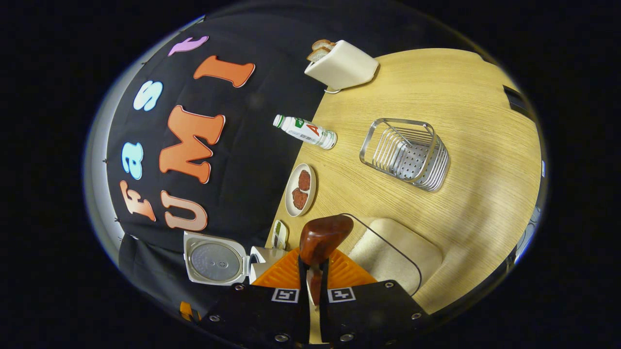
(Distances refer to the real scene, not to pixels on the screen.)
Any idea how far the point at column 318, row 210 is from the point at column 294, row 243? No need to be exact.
approx 202 mm
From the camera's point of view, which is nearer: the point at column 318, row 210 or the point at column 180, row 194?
The point at column 318, row 210 is in front.
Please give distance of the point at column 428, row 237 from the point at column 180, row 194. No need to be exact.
Looks like 967 mm.
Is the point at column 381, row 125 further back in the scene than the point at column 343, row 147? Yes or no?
no
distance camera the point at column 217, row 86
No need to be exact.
The camera is 468 mm from the point at column 217, row 86.
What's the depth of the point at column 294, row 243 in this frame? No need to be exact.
Roughly 525 mm from the viewpoint.
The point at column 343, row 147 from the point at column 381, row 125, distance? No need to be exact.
It comes to 136 mm.
